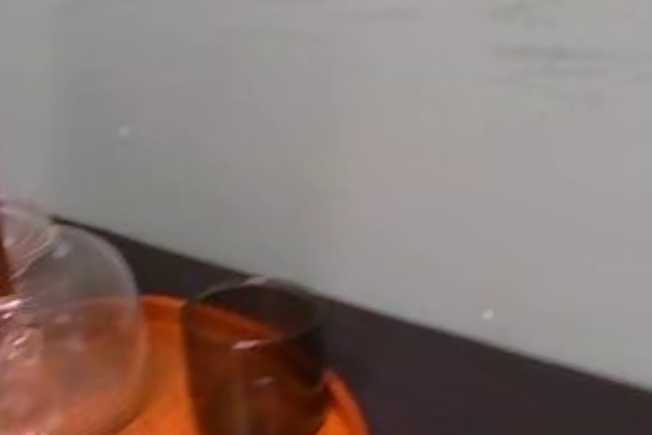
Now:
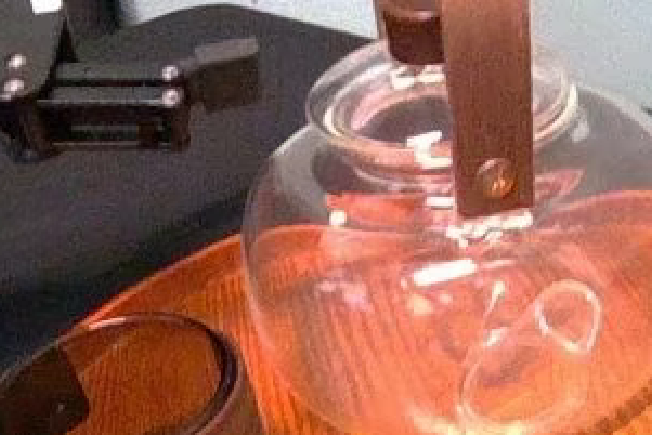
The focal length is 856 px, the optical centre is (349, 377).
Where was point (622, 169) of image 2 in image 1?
[89, 275]
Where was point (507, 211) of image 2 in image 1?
[1, 297]
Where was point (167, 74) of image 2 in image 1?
out of view
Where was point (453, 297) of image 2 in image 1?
out of view
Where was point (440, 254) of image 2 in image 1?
out of view
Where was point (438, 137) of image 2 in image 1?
out of view
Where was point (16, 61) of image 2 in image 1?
out of view
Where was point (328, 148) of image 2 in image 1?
out of view
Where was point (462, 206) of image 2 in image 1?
out of view
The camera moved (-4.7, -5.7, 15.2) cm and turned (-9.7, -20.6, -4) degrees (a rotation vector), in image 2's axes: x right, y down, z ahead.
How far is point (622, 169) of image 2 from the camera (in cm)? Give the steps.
In image 1: (89, 275)
Lens distortion: small
With the camera's turn undone = (89, 275) rotated by (9.7, 20.6, 4) degrees = (414, 122)
Parallax in x = 414 - 622 = -208 px
Pixels from centre = 414 - 349 = 65 px
Depth = (focal length * move right - pixels from centre * move ahead) / parallax = (856 * (-4.7) - 65 * 15.2) / (-208) = (-4023.2 - 988) / (-208) = -5011.2 / (-208) = 24.1 cm
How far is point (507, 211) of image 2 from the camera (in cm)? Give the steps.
In image 1: (1, 297)
Lens distortion: small
With the camera's turn undone = (1, 297) rotated by (9.7, 20.6, 4) degrees = (332, 144)
Parallax in x = 332 - 507 = -175 px
Pixels from centre = 332 - 349 = -17 px
Depth = (focal length * move right - pixels from centre * move ahead) / parallax = (856 * (-4.7) - (-17) * 15.2) / (-175) = (-4023.2 - (-258.4)) / (-175) = -3764.8 / (-175) = 21.5 cm
